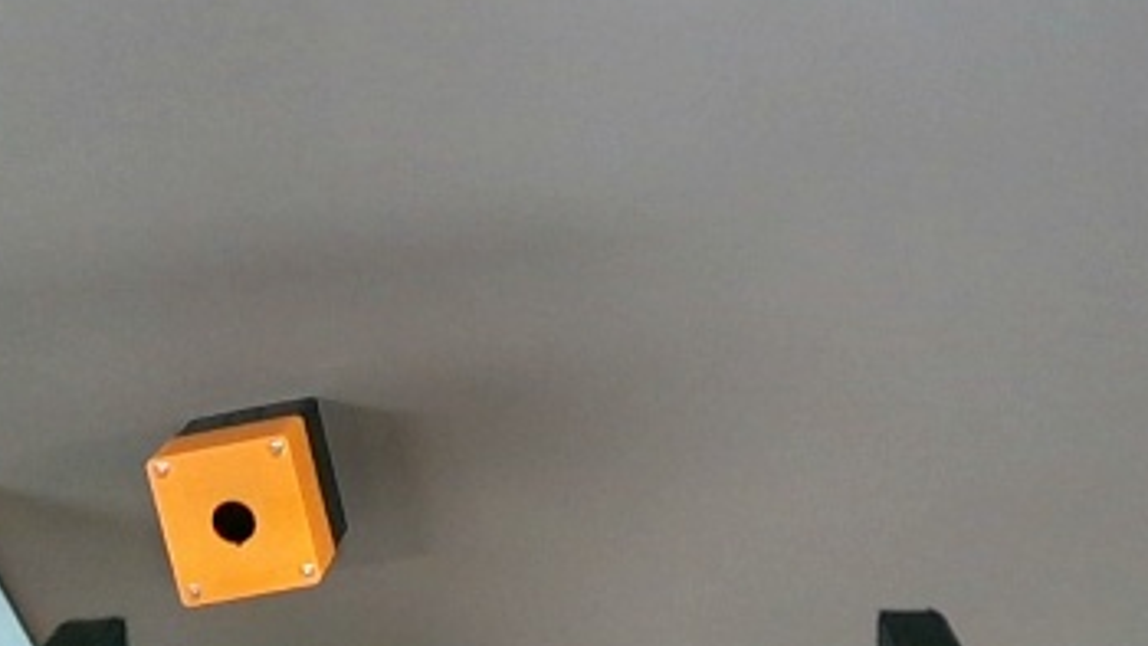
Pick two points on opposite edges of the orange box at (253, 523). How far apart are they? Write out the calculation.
Real size ≈ 9.0 cm
Endpoints: (226, 414), (270, 592)
Size in the image = √((270 - 226)² + (592 - 414)²) = 183 px
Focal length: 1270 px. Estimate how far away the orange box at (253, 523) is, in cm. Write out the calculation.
Distance from the camera = focal length × real size / size in the image = 1270 × 9.0 / 183 = 62.5 cm
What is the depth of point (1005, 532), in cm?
66.6
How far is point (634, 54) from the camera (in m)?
0.640
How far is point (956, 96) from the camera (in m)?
0.637
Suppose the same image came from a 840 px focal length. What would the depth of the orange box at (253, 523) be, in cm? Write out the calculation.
Distance from the camera = focal length × real size / size in the image = 840 × 9.0 / 183 = 41.3 cm
